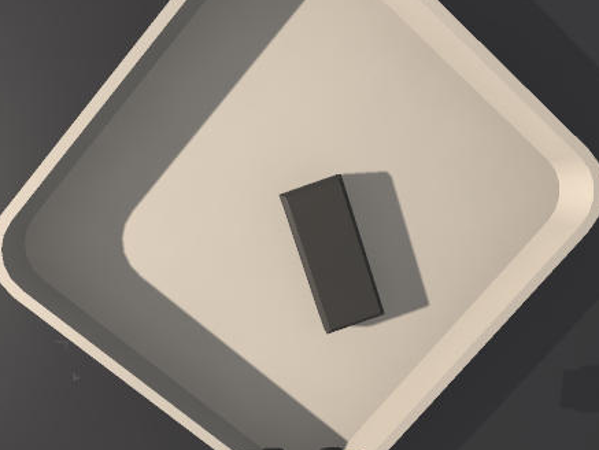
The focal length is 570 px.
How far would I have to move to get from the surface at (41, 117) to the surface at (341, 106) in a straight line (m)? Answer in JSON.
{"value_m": 0.104}

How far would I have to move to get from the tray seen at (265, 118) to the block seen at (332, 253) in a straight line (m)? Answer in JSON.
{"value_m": 0.052}

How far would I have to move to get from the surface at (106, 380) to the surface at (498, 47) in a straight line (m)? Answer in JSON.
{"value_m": 0.186}

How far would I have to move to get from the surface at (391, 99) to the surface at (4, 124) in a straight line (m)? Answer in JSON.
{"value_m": 0.134}

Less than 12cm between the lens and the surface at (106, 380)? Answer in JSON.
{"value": false}

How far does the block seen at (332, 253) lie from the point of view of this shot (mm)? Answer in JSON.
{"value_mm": 196}

